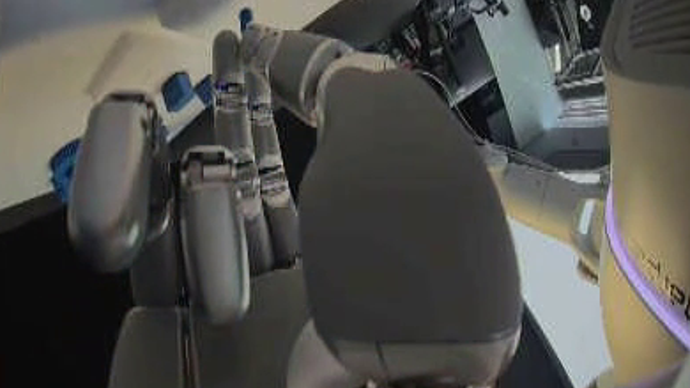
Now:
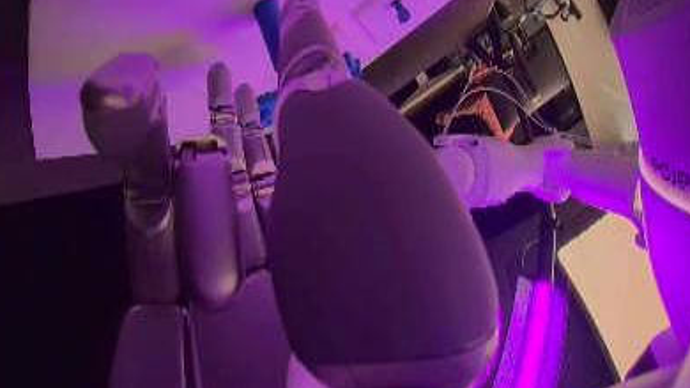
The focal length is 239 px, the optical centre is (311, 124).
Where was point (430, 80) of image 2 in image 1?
hidden
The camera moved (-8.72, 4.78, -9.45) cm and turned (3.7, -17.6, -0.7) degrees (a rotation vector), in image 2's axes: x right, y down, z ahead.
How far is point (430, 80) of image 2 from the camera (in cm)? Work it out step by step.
Same point in image 1: hidden, so can't triangulate
Depth by eye ~ 159.0 cm
